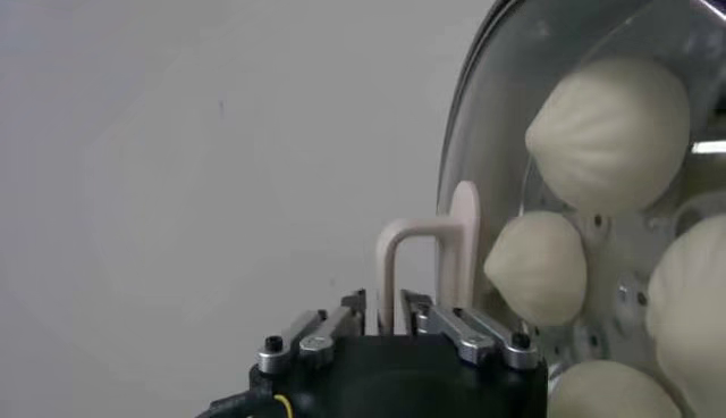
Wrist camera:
So how far away from us is the point at (707, 122) in this picture? Reply in plain English. Answer: Roughly 15.6 cm from the viewpoint.
Tell me which of the point at (649, 386) and the point at (292, 88) sits nearer to the lens. Reply in plain English. Answer: It looks like the point at (649, 386) is nearer.
Estimate how far the point at (707, 122) lies from the point at (379, 114) in the physical scene. Reply in plain English. Answer: Around 35.3 cm.
